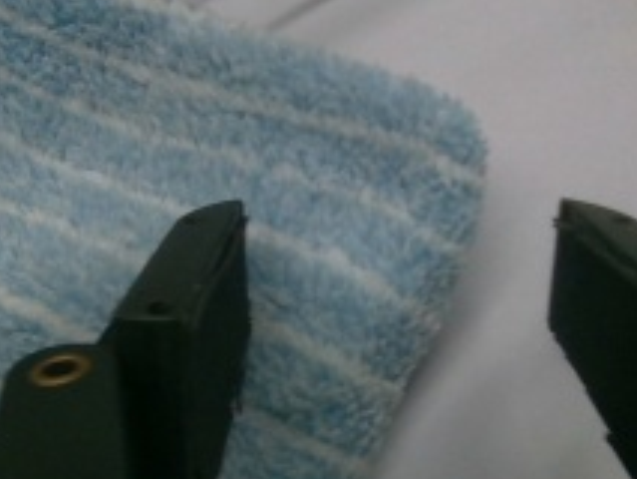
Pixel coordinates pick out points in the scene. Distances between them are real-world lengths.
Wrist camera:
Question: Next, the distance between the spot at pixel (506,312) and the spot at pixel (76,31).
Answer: ~106 millimetres

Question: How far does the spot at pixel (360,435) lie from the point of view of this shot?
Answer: ~93 millimetres

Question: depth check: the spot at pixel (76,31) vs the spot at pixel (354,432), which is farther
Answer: The spot at pixel (76,31)

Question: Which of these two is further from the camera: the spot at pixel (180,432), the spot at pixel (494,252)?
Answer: The spot at pixel (494,252)

